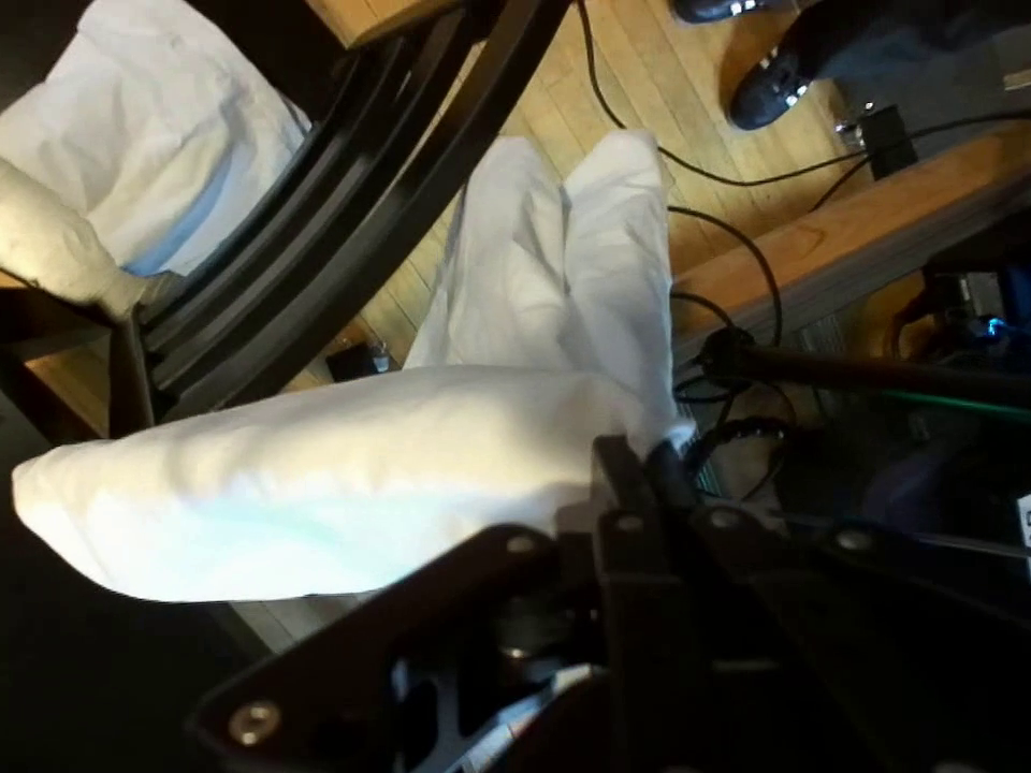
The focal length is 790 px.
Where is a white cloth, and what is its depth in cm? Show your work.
Location: (153, 130)
Opposite edges: (79, 211), (229, 41)
Apparent span = √((229 − 79)² + (211 − 41)²) = 227 px
Actual span ≈ 22.9 cm
Depth = focal length × actual span ÷ apparent span = 790 × 22.9 ÷ 227 = 79.7 cm
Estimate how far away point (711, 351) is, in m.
0.721
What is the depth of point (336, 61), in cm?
88.5
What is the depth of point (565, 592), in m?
0.122
